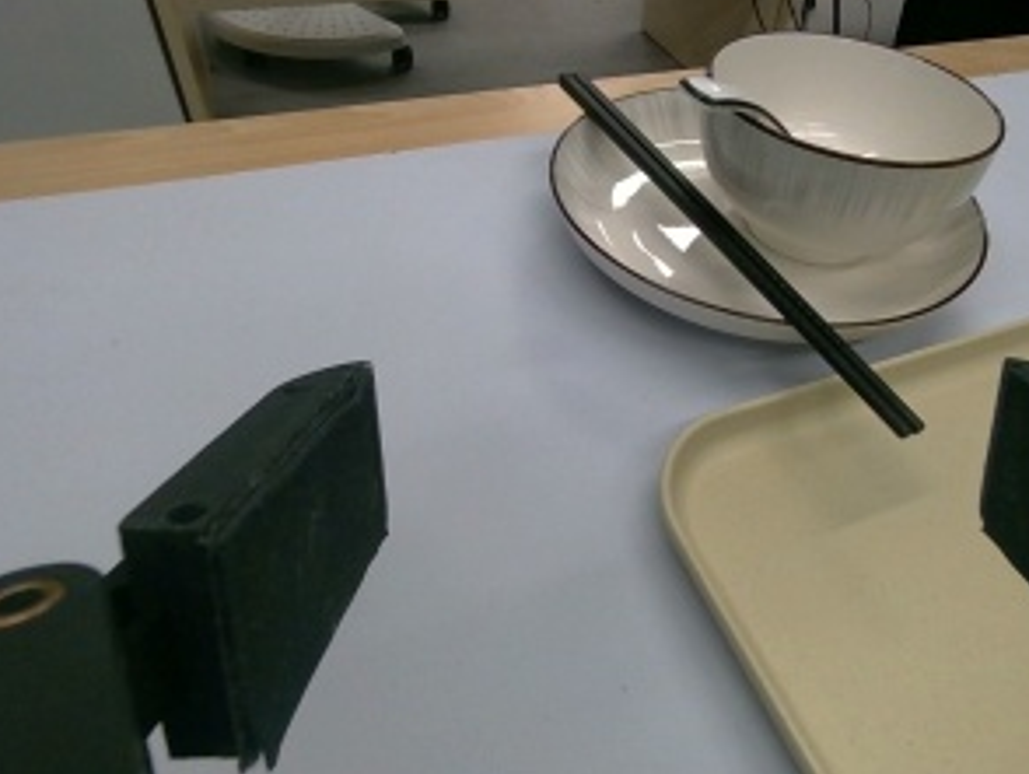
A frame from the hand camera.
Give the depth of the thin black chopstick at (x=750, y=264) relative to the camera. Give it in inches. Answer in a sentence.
From the viewpoint of this photo, the thin black chopstick at (x=750, y=264) is 9.9 in away.
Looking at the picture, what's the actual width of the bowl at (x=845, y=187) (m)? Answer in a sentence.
A gripper closing on the bowl at (x=845, y=187) needs an opening of about 0.099 m.
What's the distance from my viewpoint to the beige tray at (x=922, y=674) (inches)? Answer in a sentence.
The beige tray at (x=922, y=674) is at a depth of 7.8 in.
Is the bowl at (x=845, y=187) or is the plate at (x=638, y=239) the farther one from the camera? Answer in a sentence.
Between the bowl at (x=845, y=187) and the plate at (x=638, y=239), the more distant from the lens is the plate.
